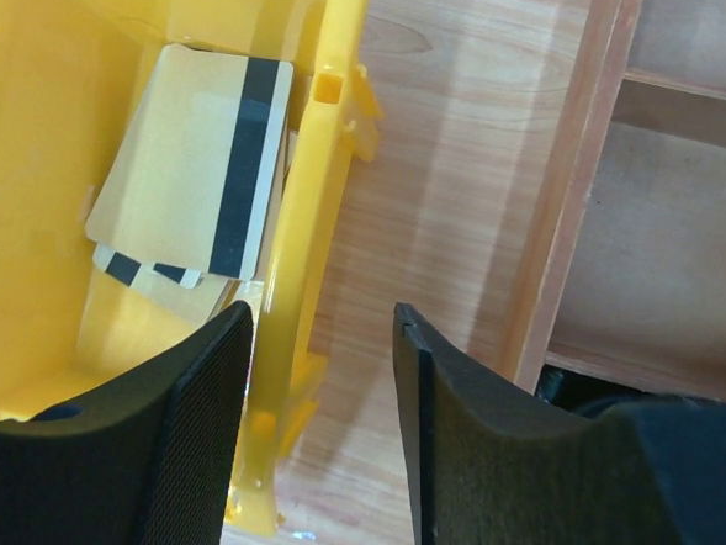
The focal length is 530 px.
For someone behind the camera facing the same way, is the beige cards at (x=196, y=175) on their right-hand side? no
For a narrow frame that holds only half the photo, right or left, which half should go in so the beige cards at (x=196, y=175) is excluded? right
